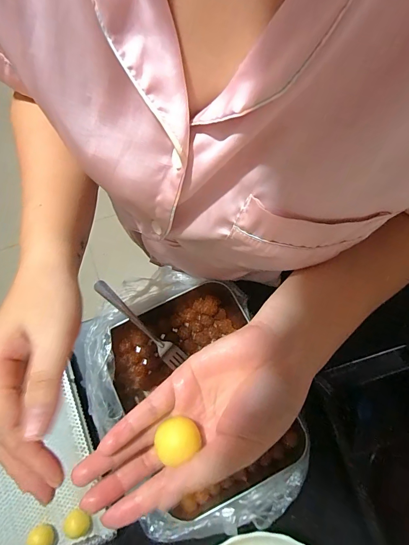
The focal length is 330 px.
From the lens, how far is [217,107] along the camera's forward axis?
18.1cm

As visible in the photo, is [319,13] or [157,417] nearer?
[319,13]

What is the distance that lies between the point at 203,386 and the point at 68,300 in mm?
105

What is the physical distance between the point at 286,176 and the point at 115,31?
0.378ft

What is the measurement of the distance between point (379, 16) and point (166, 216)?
0.519 ft

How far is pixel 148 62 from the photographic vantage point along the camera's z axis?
0.572ft

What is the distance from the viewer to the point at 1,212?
1.474 metres

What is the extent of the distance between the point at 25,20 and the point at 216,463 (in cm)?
26.4

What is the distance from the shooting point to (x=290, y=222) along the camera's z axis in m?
0.196

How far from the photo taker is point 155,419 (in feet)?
0.693

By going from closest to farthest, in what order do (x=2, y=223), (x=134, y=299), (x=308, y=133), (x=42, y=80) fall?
(x=308, y=133) → (x=42, y=80) → (x=134, y=299) → (x=2, y=223)

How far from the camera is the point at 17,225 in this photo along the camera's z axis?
1.517 m

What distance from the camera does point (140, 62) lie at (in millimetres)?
174

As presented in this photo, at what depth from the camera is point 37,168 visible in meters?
0.287

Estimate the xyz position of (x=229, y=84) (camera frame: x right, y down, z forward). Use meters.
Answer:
(0.013, -0.098, 0.174)

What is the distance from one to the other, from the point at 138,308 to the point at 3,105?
5.340 ft

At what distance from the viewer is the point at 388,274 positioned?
26.8cm

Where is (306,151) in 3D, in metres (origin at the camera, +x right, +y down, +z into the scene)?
(0.054, -0.063, 0.175)

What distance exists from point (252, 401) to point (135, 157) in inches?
6.68

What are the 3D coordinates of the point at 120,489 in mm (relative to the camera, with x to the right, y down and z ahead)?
(-53, 136, 203)

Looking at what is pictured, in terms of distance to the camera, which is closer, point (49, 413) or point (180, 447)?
point (49, 413)

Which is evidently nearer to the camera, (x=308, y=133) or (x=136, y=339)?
(x=308, y=133)

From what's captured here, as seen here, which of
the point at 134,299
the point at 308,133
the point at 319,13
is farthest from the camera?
the point at 134,299
